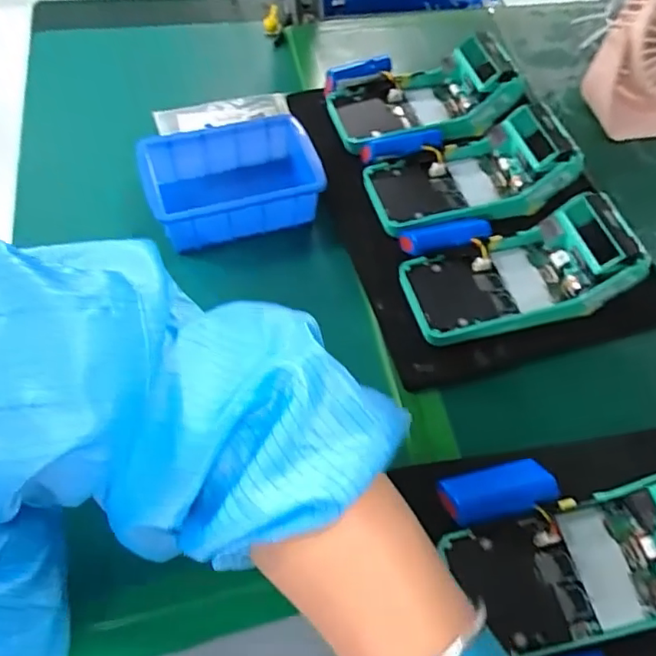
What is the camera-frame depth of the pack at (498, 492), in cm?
36.4
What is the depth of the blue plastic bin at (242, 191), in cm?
50.4
